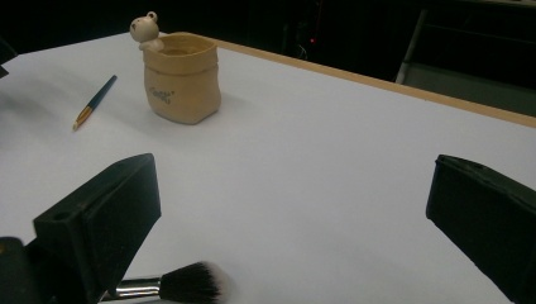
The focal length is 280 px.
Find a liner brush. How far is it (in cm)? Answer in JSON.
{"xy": [95, 100], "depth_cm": 33.4}
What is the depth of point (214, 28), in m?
1.36
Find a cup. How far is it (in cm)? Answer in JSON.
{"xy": [181, 76], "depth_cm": 26.9}
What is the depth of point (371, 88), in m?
0.41
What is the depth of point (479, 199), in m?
0.07
